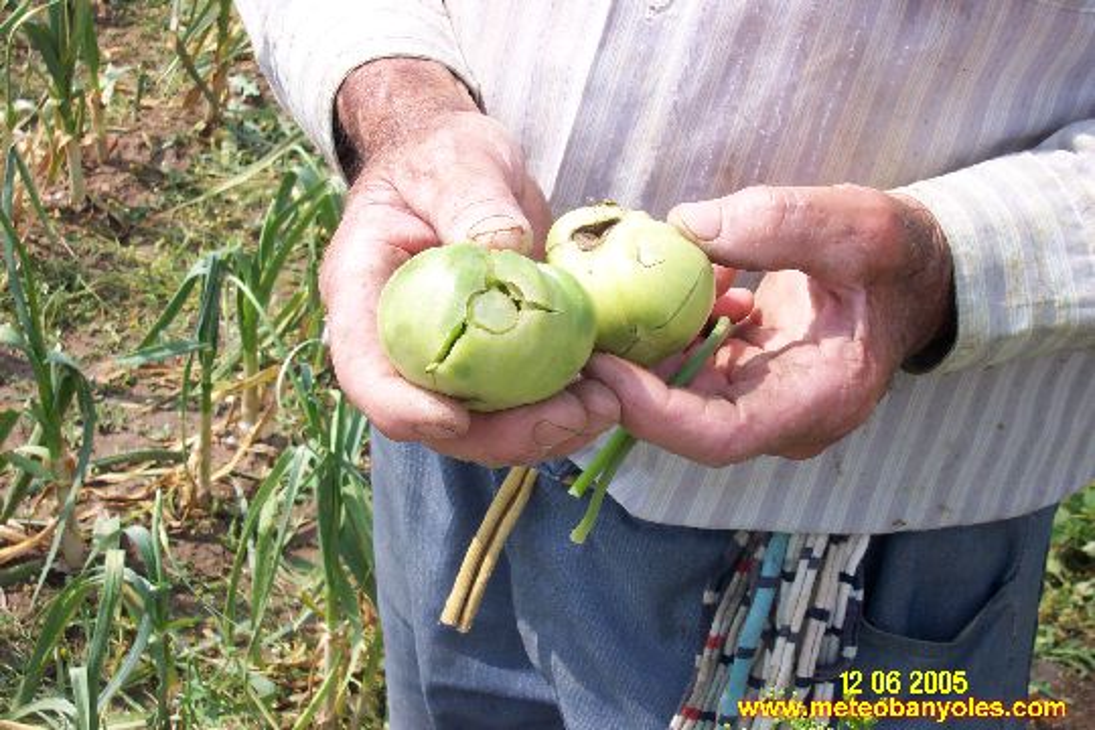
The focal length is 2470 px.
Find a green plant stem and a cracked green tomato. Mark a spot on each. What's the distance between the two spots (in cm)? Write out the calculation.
Green plant stem: pixel (627, 441), depth ~ 102.8 cm
Cracked green tomato: pixel (485, 325), depth ~ 94.3 cm
Gap in the image plane ~ 7.4 cm
Depth gap = 102.8 - 94.3 = 8.5 cm
Straight-line distance = sqrt(gap in the image plane**2 + depth gap**2) = sqrt(7.4**2 + 8.5**2) = 11.3 cm
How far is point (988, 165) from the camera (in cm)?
102.1
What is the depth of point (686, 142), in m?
1.033
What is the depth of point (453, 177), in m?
1.018
